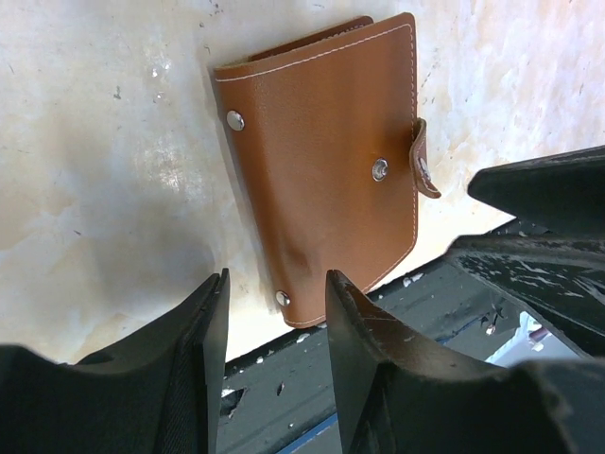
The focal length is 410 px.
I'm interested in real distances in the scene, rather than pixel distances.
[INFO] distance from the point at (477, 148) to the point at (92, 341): 220 millimetres
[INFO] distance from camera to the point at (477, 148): 241 millimetres
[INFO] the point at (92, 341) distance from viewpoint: 126 millimetres
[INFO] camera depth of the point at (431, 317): 266 millimetres
